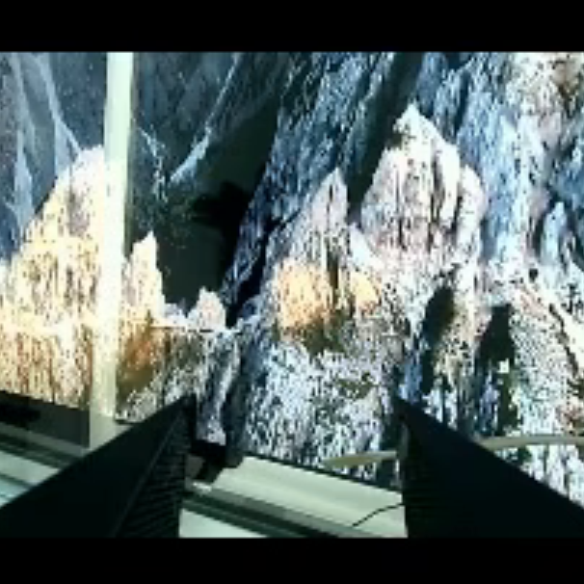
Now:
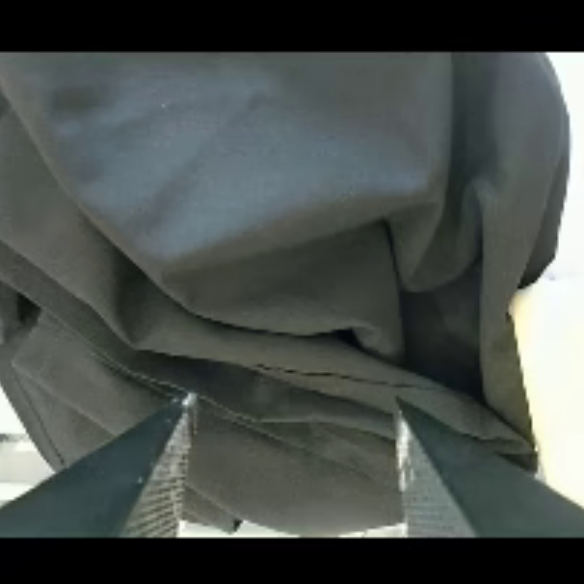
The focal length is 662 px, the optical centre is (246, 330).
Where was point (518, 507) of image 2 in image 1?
on the gripper
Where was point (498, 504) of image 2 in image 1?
on the gripper
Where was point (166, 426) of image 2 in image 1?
on the gripper
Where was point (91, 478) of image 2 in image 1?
on the gripper
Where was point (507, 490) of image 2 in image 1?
on the gripper
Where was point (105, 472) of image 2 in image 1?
on the gripper
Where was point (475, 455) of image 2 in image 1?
on the gripper
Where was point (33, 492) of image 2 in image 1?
on the gripper
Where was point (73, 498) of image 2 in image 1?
on the gripper
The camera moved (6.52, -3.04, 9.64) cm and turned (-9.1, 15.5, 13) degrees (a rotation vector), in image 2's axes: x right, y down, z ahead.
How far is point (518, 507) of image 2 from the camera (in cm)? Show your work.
In image 1: it moves with the camera, so can't triangulate
Depth: about 11.2 cm
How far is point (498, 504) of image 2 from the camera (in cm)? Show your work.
In image 1: it moves with the camera, so can't triangulate
Depth: about 11.4 cm
